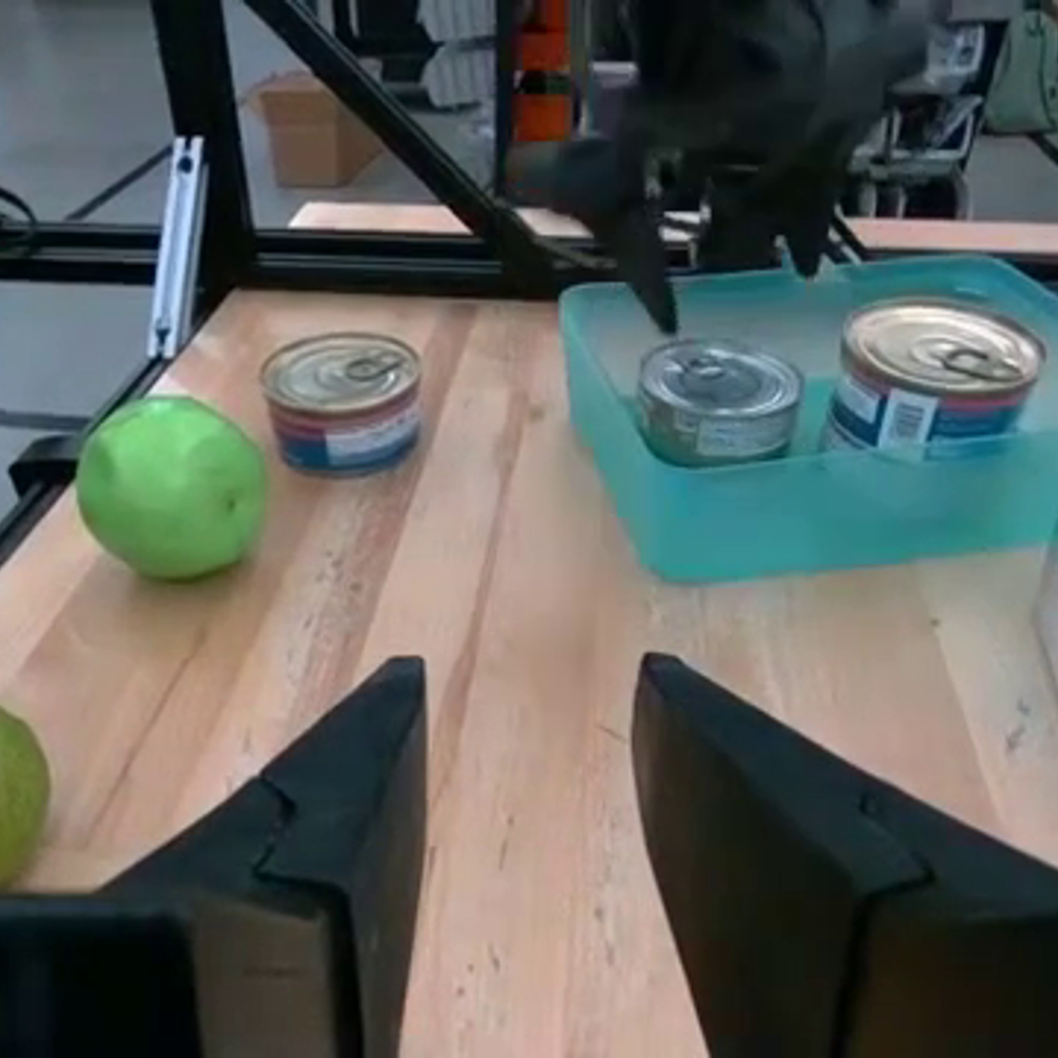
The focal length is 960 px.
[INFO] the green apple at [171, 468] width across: 0.079 m
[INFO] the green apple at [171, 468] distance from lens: 0.398 m
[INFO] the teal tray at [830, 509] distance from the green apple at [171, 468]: 0.280 m
